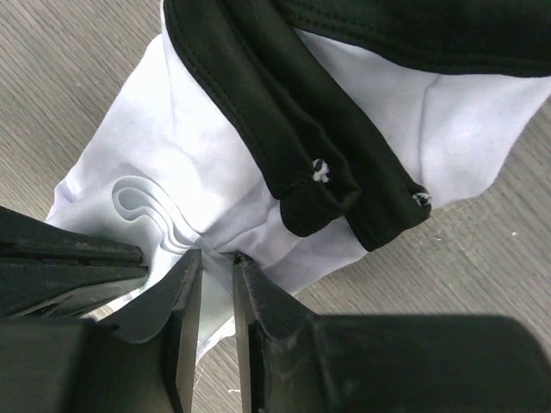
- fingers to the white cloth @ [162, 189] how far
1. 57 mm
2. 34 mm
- 2
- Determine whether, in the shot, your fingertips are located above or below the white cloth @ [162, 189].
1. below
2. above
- 1
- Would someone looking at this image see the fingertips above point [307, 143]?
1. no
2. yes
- 1
